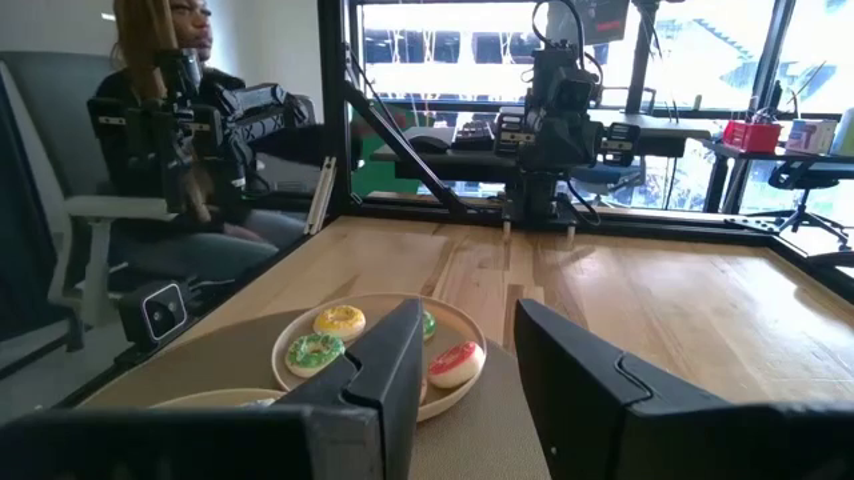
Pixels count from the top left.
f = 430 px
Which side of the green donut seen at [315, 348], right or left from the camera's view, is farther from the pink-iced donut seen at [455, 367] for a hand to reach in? left
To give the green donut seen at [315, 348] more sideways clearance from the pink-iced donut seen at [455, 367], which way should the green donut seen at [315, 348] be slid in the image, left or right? left
